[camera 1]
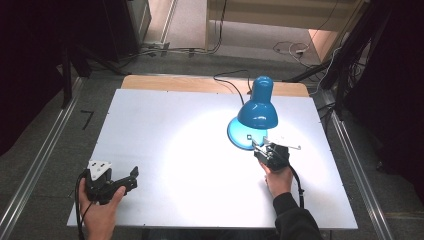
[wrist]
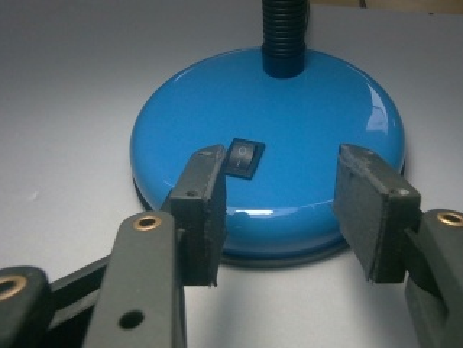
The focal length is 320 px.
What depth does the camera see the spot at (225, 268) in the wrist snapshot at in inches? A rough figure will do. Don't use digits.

five inches

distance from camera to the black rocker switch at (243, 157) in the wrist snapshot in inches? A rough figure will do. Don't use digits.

five inches

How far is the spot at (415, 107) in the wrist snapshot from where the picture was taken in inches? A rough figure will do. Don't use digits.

seven inches

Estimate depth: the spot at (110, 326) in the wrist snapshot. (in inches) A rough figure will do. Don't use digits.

two inches

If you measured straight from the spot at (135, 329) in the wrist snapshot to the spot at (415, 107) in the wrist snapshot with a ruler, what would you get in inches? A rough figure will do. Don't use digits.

eight inches

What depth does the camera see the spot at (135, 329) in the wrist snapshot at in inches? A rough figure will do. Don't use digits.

two inches

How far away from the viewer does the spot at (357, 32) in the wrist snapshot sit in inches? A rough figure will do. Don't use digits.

ten inches

